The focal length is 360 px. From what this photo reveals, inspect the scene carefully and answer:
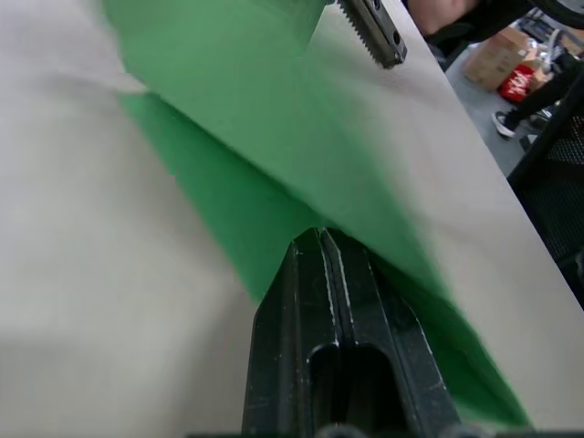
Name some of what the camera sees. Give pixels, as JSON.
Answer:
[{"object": "green paper", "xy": [275, 136]}]

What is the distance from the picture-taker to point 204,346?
8.4cm

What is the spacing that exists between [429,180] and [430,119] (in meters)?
0.056

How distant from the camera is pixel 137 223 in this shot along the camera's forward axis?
0.318 ft

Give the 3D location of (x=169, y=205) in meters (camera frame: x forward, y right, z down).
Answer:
(0.103, -0.035, -0.003)

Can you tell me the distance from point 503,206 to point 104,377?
0.176 m

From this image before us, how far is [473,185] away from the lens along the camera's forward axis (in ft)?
0.570

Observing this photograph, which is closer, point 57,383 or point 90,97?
point 57,383

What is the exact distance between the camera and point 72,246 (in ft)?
0.285

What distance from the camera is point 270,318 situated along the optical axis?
66 mm

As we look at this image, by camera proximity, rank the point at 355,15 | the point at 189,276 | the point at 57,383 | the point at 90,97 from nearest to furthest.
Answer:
the point at 57,383 < the point at 189,276 < the point at 90,97 < the point at 355,15

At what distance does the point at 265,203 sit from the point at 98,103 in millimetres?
66

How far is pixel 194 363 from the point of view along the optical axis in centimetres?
8.1

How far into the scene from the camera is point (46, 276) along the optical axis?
0.081 m

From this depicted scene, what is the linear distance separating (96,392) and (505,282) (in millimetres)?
139

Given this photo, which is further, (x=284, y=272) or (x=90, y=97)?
(x=90, y=97)

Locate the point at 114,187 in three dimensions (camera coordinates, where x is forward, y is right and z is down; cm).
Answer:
(10.1, -5.0, -0.9)

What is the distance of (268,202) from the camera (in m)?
0.106
